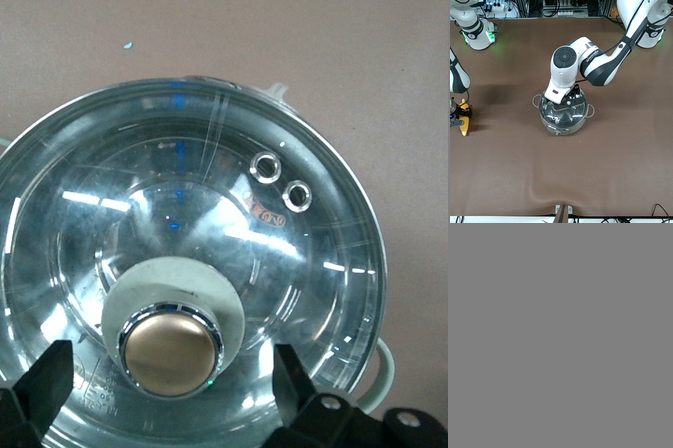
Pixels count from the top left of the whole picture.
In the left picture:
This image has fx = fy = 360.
How far away is the copper knob at (170, 352) from the hand's fingertips in centimeters?
Around 2.2 centimeters to the copper knob at (170, 352).

